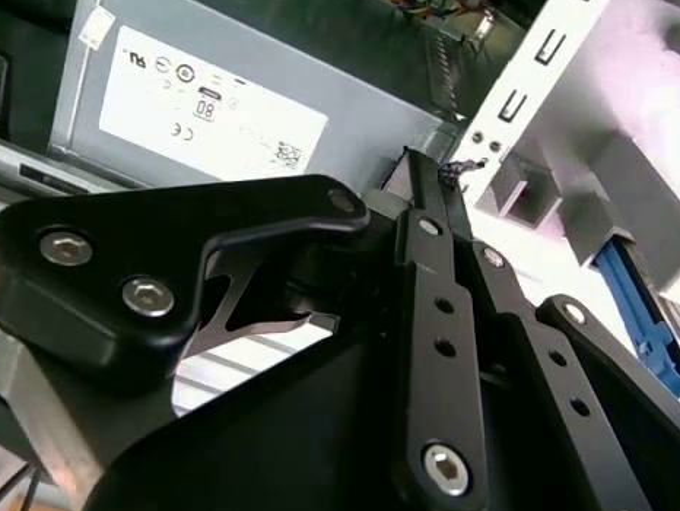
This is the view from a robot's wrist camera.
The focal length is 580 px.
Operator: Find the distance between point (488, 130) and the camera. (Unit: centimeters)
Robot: Approximately 19.1 cm.
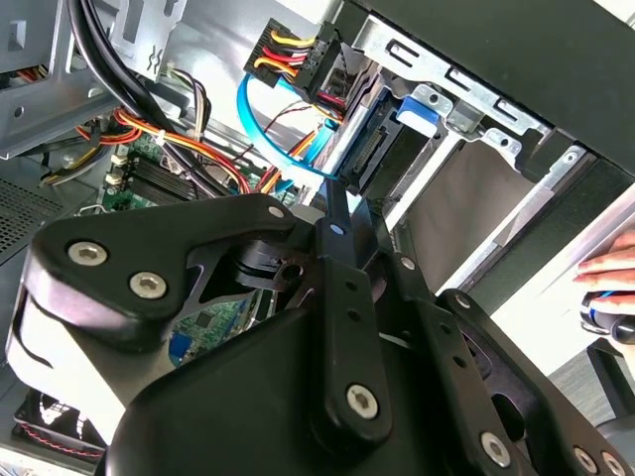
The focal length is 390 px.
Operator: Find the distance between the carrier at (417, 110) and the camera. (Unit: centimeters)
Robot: Approximately 15.8 cm.
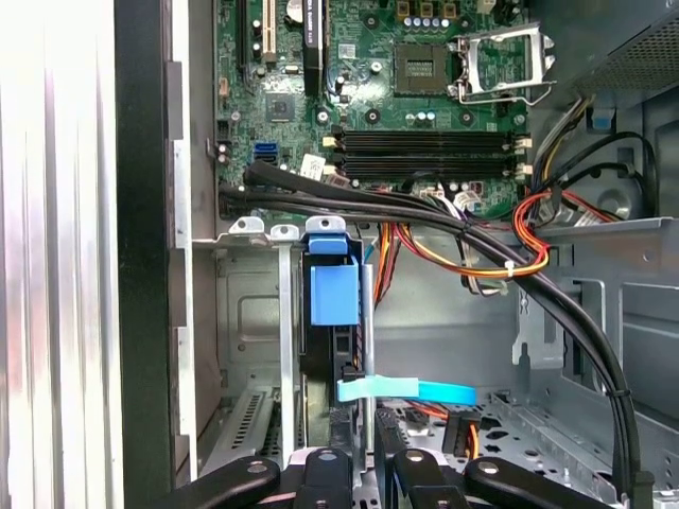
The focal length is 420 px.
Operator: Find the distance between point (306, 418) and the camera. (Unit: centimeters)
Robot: Approximately 18.8 cm.
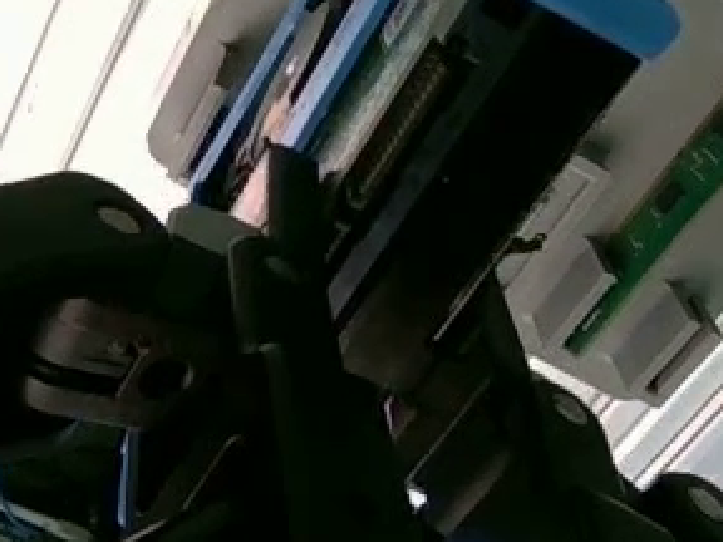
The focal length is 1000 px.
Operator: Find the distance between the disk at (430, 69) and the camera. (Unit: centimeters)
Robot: Approximately 13.7 cm.
